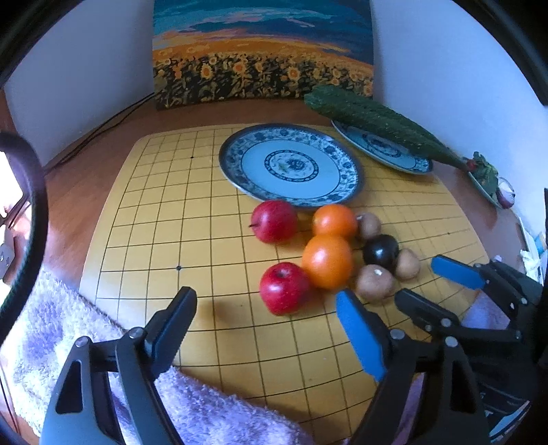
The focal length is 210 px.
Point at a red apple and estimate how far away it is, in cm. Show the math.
Pixel: (284, 286)
Opposite edges: (262, 299), (307, 276)
Apparent size = √((307 − 262)² + (299 − 276)²) = 51 px
Physical size ≈ 2.7 cm
Depth = focal length × physical size / apparent size = 210 × 2.7 / 51 = 11.1 cm
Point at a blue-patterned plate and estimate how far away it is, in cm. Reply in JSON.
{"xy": [295, 164], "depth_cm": 20.8}
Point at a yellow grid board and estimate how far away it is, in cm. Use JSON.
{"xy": [172, 211], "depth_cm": 16.6}
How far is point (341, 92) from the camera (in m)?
0.260
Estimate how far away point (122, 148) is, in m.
0.233
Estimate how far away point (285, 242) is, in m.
0.156
